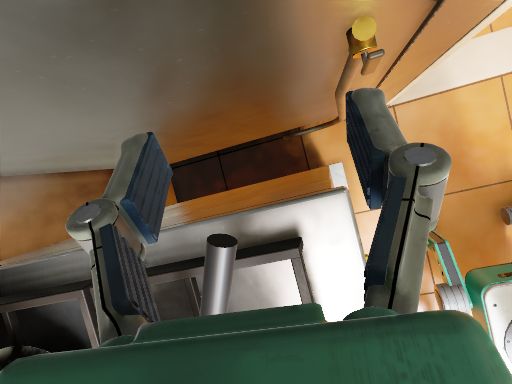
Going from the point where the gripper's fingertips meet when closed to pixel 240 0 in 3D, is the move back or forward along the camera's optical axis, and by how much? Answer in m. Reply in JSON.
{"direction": "forward", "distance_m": 0.110}

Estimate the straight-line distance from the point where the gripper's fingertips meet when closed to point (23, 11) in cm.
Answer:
17.2

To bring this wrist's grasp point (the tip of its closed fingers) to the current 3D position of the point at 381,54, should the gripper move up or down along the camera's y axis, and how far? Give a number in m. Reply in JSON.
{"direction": "up", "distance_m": 0.109}

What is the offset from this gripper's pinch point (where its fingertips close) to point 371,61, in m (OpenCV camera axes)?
(0.111, -0.107, 0.178)

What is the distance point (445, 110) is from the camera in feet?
3.618

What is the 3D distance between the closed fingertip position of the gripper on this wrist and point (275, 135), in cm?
113.5

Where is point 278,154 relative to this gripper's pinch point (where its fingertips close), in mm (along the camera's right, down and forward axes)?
(89, -129, 1120)

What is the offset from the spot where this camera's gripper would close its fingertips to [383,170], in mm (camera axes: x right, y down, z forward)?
(39, 11, -33)

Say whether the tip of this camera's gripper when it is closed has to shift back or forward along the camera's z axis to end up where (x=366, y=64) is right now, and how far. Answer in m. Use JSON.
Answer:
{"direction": "forward", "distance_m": 0.189}

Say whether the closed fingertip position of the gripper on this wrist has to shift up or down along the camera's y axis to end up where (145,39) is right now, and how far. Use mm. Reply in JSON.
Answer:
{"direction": "up", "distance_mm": 105}

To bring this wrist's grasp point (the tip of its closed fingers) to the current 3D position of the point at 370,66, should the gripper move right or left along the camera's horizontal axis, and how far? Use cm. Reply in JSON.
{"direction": "right", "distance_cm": 11.7}

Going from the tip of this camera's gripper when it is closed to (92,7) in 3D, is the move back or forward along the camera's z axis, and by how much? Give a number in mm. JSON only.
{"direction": "forward", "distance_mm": 74}

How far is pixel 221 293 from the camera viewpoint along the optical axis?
224 mm

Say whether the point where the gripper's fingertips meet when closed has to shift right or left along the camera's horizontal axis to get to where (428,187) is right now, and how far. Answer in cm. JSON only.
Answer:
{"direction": "right", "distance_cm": 4.6}

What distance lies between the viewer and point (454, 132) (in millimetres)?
1105

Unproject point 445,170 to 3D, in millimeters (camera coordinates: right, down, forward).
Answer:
(47, -5, 79)

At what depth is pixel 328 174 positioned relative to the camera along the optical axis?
659 mm

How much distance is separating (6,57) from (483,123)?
4.208 feet

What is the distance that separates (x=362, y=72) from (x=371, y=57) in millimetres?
53
